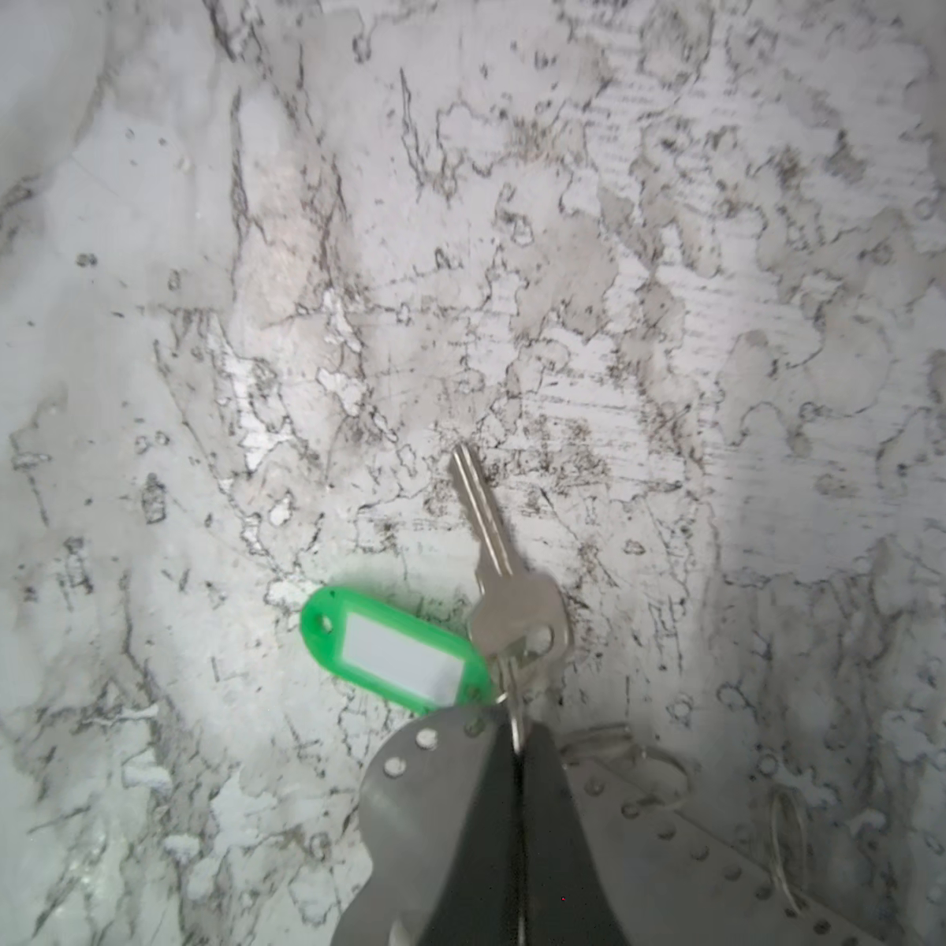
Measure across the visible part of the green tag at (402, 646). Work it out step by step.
Real span ≈ 2.0 cm
Opposite edges: (380, 697), (415, 617)
Apparent span = √((415 - 380)² + (697 - 617)²) = 87 px
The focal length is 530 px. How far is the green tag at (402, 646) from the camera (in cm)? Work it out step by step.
Depth = focal length · real span / apparent span = 530 · 2.0 / 87 = 12.2 cm
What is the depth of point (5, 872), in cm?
12.8
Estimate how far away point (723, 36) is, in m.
0.135
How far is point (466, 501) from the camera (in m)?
0.132
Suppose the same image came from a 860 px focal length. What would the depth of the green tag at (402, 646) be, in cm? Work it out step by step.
Depth = focal length · real span / apparent span = 860 · 2.0 / 87 = 19.8 cm
